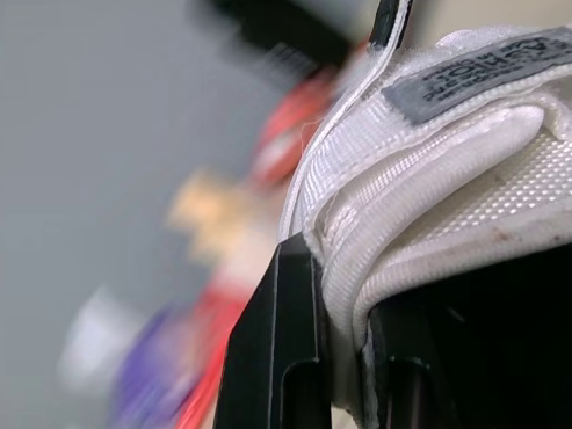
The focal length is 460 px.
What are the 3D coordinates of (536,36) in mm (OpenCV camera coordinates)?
(46, -33, 81)

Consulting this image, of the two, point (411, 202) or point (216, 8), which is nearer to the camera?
point (411, 202)

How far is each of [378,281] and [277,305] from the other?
0.59 inches

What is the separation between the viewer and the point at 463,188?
0.066 m

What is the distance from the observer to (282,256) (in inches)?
3.03

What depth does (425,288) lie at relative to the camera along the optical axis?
0.219 feet

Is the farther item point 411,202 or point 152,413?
point 152,413

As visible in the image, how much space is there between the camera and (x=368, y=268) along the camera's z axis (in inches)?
2.56

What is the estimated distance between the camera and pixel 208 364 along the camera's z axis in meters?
0.486

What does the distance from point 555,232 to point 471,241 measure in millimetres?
11

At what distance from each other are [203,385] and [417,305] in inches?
18.44

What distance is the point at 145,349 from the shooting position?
505 millimetres

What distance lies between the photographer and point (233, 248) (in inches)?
18.02

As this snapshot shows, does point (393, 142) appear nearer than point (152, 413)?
Yes

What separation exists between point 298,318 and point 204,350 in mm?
476

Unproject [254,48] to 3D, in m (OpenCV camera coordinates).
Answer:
(-0.032, -0.169, 0.462)

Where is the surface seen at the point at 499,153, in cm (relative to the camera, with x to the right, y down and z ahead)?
(3.0, -0.9, 6.3)

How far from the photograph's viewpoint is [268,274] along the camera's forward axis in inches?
2.90

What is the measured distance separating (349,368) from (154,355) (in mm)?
477

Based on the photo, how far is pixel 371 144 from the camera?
7.3 cm

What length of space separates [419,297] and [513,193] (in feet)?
0.066
